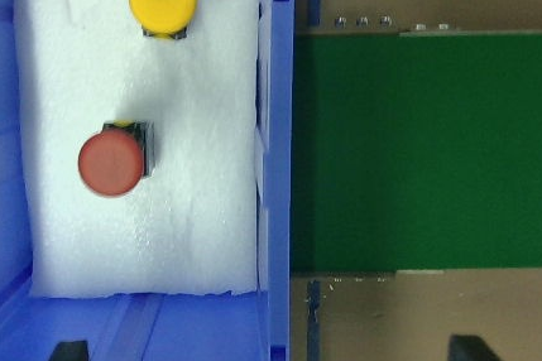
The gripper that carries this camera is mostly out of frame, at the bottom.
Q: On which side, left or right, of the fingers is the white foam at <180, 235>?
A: The answer is left.
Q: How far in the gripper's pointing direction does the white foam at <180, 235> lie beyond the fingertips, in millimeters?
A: 260 millimeters ahead.
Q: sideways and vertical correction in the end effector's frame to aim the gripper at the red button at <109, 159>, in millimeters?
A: Move 77 millimeters left and 27 millimeters up.
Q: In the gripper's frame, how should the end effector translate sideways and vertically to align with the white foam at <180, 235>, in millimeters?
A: Move 42 millimeters left and 39 millimeters down.
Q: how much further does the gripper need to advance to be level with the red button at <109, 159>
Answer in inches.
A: Still 7 inches.
